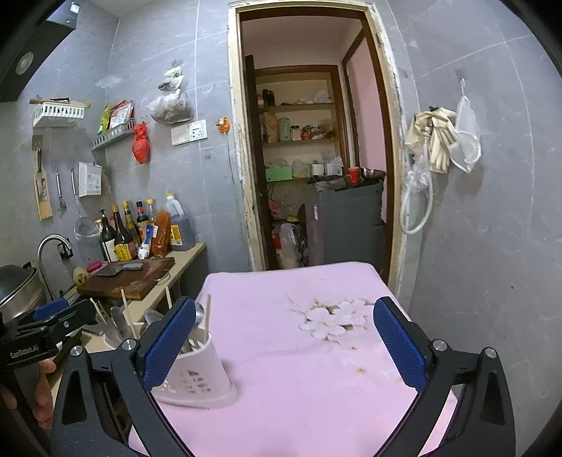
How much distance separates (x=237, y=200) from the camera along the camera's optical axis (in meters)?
0.905

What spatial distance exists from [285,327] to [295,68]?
2260 millimetres

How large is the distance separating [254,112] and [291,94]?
68.5 cm

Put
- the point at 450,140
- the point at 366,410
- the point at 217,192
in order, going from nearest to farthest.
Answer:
the point at 366,410, the point at 450,140, the point at 217,192

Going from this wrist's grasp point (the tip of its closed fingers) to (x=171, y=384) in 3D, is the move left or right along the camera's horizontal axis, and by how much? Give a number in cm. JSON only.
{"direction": "left", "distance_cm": 15.3}

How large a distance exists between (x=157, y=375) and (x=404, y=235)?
1090 mm

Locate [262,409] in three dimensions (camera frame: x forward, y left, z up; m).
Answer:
(0.239, 0.029, -0.250)

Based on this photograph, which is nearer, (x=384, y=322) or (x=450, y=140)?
(x=384, y=322)

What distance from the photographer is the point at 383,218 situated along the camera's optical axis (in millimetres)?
1271

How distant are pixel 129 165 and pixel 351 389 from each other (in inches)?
46.67

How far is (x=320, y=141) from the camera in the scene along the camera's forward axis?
6.783ft

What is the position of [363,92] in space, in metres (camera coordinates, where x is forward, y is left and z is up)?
(1.354, -0.652, 1.157)

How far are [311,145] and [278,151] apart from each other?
345 mm

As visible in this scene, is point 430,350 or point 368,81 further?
point 368,81

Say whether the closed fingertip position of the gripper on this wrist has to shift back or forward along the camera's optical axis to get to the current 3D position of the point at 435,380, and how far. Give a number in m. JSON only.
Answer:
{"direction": "back", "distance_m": 0.084}

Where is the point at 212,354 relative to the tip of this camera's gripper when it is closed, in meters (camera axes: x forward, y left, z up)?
(0.101, 0.088, -0.108)

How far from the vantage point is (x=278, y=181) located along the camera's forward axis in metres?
2.020

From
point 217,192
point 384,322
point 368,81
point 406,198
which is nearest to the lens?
point 384,322

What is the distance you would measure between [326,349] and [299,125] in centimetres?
214.2

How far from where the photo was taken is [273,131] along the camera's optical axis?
196.0cm

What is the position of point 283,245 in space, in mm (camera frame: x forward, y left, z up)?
(1897, -16, -68)

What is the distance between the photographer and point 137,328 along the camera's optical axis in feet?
0.857

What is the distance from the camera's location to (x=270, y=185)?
2.147 m

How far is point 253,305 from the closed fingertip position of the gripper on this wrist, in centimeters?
39.1

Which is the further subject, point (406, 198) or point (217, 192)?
point (217, 192)

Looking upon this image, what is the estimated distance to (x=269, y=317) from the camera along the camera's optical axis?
1.481 feet

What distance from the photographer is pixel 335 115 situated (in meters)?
1.868
